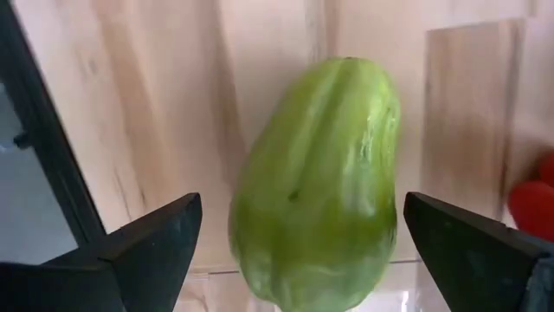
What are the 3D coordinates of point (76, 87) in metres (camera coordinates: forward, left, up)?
(0.141, 0.104, 0.035)

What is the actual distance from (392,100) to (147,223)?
91 mm

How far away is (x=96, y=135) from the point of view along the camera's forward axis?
0.15 meters

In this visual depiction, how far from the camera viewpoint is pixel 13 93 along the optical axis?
0.14 m

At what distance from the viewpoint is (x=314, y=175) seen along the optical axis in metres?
0.09

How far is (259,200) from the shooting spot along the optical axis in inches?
3.76

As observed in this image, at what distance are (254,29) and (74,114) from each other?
0.10 metres

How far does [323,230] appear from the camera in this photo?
90mm

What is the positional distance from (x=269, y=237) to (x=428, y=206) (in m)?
0.05

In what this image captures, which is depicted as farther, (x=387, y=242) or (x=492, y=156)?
(x=492, y=156)

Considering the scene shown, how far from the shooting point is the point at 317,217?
90 millimetres

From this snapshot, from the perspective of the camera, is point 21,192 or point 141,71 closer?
point 141,71

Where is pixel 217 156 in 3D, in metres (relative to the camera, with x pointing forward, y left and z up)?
(0.149, 0.034, 0.001)

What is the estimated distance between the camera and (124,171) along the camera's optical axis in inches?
6.14

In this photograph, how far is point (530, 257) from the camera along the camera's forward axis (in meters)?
0.06

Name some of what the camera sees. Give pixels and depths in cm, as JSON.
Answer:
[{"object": "green pepper", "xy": [316, 173], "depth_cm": 9.1}]

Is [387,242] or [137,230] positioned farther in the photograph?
[387,242]

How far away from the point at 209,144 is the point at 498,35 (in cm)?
14.2
